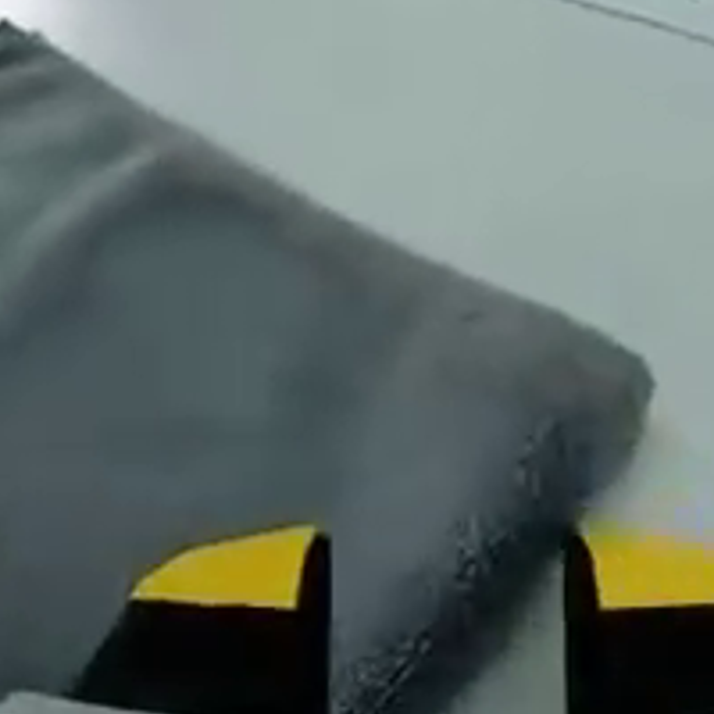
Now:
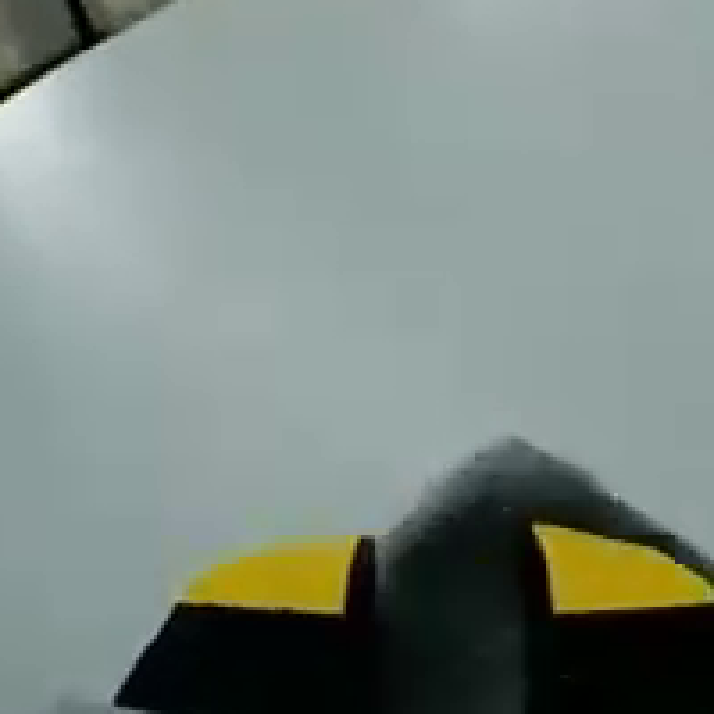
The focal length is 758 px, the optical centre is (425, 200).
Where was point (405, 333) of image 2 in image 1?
[189, 60]
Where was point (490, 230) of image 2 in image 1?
out of view
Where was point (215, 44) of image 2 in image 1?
out of view
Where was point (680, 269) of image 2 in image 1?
[411, 4]
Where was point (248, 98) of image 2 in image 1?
out of view
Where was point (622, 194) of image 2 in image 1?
out of view
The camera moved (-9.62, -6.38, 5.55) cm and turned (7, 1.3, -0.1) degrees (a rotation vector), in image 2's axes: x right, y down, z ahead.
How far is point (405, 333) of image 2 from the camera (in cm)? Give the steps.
In image 1: (189, 60)
Lens distortion: too large to triangulate
Estimated depth ~ 24.1 cm
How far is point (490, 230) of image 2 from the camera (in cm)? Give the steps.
In image 1: out of view, so can't triangulate
Estimated depth ~ 27.3 cm
